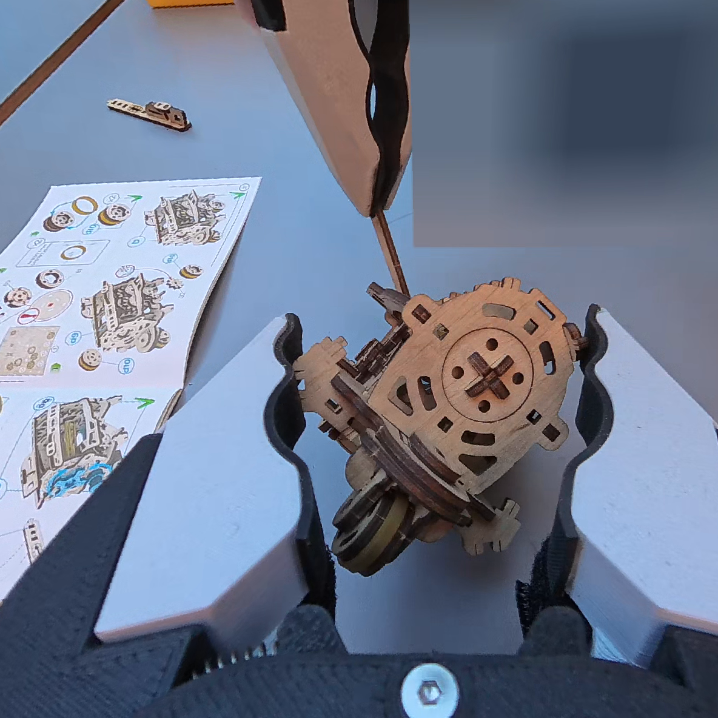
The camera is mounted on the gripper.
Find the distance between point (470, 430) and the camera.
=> It's roughly 12.2cm from the lens.
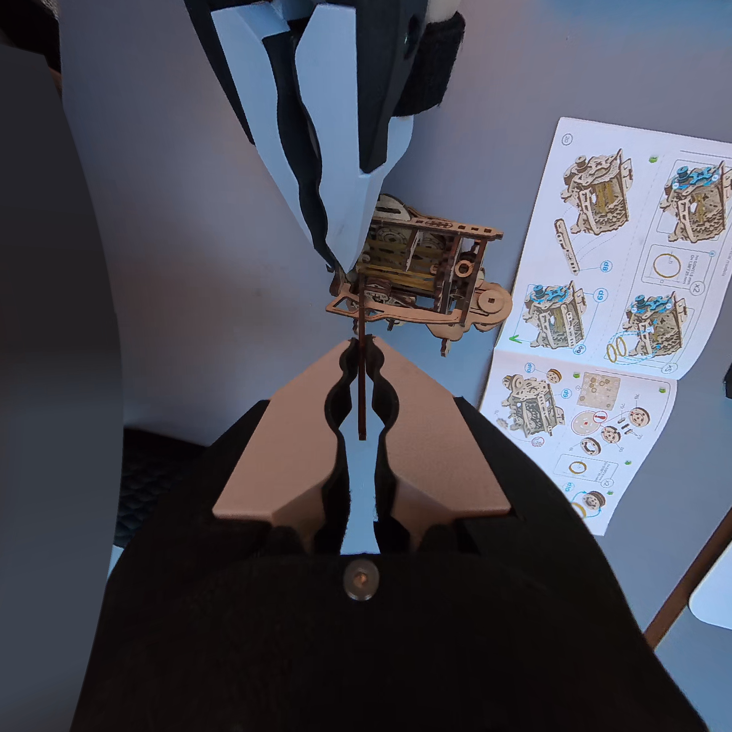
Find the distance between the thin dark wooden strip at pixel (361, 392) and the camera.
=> It's roughly 15.0cm from the lens.
